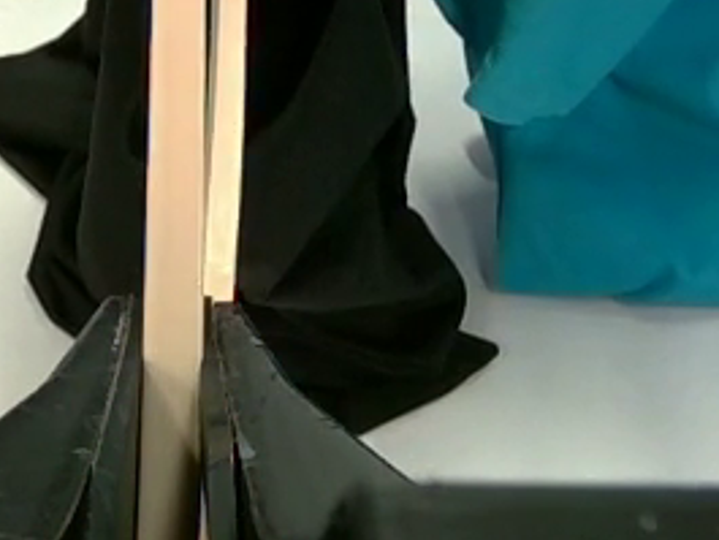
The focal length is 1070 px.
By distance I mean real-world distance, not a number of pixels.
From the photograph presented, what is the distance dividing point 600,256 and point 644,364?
0.170 ft

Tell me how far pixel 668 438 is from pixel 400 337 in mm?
125

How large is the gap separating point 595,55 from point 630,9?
20 mm

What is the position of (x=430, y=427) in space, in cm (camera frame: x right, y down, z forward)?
(2.9, 6.7, 48.4)

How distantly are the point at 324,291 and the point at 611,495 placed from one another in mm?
380

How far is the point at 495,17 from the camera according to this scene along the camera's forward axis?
0.357 metres

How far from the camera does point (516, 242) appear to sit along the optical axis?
519mm

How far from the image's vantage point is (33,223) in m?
0.537

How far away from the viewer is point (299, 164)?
0.345 meters

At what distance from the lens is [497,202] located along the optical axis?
525 mm

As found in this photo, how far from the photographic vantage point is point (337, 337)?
0.442 meters

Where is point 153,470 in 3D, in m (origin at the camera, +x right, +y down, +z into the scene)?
(-0.022, 0.021, 0.112)

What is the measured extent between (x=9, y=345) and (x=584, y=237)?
0.272 m

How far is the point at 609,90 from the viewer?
552 mm

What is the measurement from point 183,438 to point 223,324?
0.072 feet

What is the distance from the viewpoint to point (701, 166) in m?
0.546

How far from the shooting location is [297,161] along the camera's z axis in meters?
0.344

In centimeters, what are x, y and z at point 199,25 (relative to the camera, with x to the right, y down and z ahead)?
(-2.0, -3.0, 13.1)
